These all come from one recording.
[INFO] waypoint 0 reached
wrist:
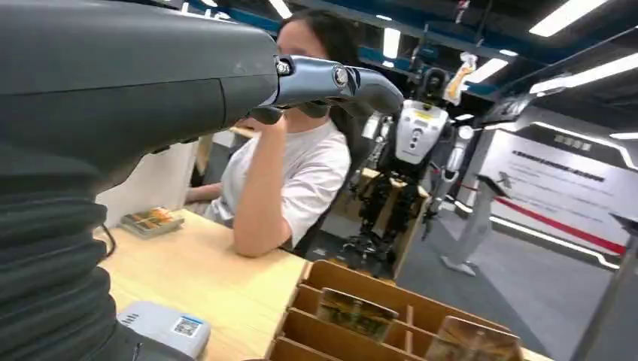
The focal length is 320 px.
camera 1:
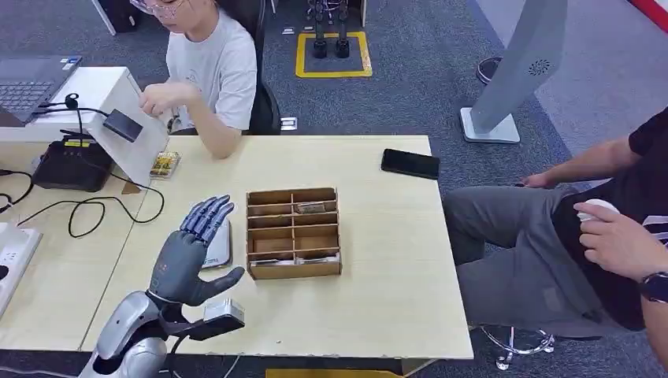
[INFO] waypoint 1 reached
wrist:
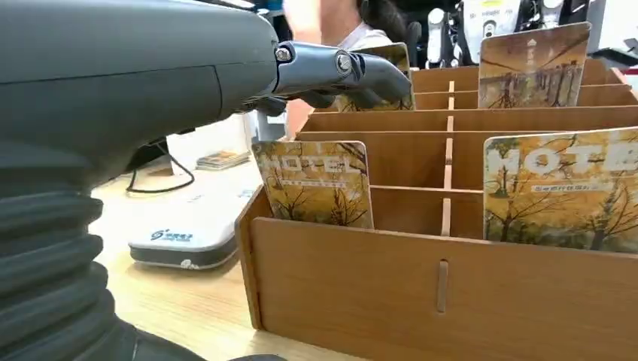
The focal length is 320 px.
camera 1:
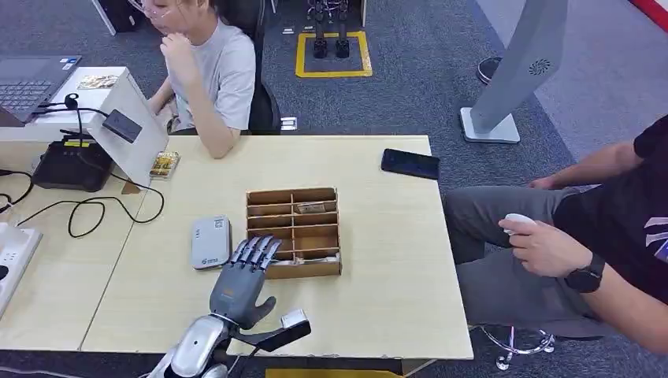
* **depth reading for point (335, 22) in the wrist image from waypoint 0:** 585 millimetres
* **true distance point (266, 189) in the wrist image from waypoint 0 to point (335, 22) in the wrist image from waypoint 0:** 329 millimetres
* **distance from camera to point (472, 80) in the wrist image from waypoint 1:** 225 millimetres
